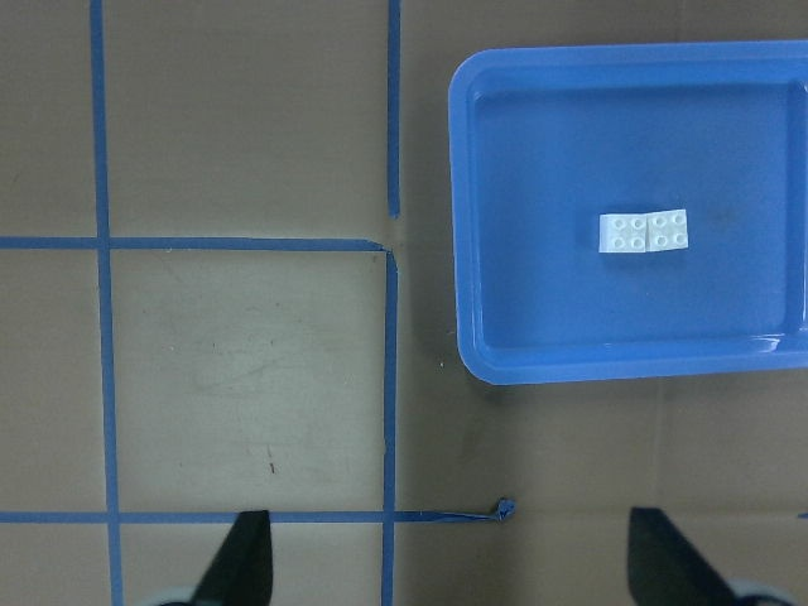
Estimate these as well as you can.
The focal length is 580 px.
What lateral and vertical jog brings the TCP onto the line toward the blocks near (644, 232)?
0.183m to the right / 0.083m up
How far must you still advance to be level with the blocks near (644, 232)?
about 0.332m
